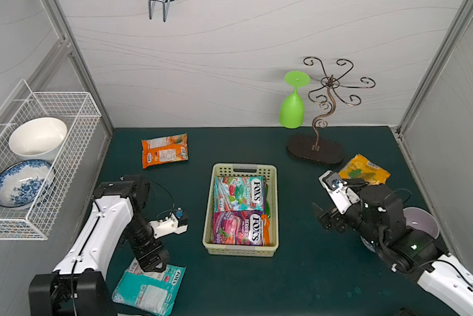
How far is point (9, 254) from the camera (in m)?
0.724
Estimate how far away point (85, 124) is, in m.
0.748
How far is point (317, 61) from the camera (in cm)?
99.2
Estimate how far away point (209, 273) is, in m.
0.892
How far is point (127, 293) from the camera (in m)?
0.815
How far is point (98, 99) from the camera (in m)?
1.123
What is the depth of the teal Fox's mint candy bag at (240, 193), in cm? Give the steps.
Edge pixels: (240, 175), (240, 211)
Actual span ≈ 12.0 cm
Apparent span = 211 - 175 = 36 px
Focal length ≈ 310 px
Distance = focal length × actual span / apparent span = 310 × 12.0 / 36 = 103.3 cm
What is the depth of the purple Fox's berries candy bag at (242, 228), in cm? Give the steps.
Edge pixels: (242, 210), (242, 245)
Actual span ≈ 10.8 cm
Apparent span = 245 - 210 = 35 px
Distance = focal length × actual span / apparent span = 310 × 10.8 / 35 = 95.7 cm
